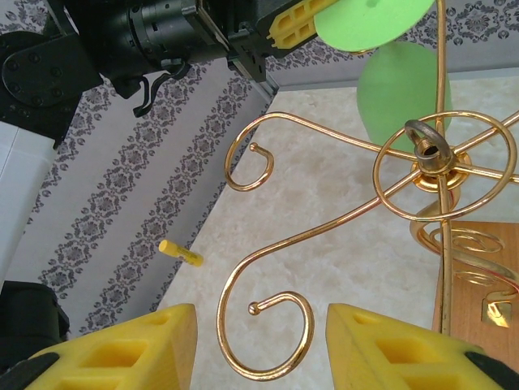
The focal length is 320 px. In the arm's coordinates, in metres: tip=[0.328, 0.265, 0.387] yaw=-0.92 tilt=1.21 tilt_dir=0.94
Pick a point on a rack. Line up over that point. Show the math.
Rack: at (426, 158)
Where the gripper would land: below the picture
Gap right in the picture: about 0.055 m
Gap up in the picture: about 0.065 m
Picture right, in the arm's axes = (cos(yaw), sin(yaw)) = (cos(-0.92), sin(-0.92)) = (0.606, -0.796)
Picture up, in the arm's axes = (-sin(yaw), cos(yaw)) = (0.796, 0.606)
Move = gap right * picture right + gap up * picture up = 0.055 * (0.606, -0.796) + 0.065 * (0.796, 0.606) = (0.085, -0.004) m
Target = tip + move = (0.328, 0.265) + (0.085, -0.004) = (0.413, 0.261) m
Length of the move = sqrt(0.085^2 + (-0.004)^2) = 0.085 m
Lined up to begin with (within 0.02 m)? 0.085 >= 0.02, so no
